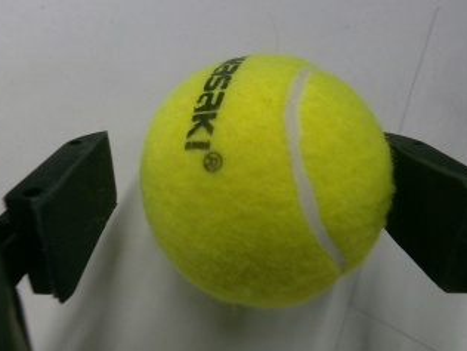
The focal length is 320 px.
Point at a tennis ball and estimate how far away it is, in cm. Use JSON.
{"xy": [266, 166], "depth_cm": 6.0}
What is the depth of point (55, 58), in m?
0.136
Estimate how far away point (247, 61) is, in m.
0.072
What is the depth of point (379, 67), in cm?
16.3
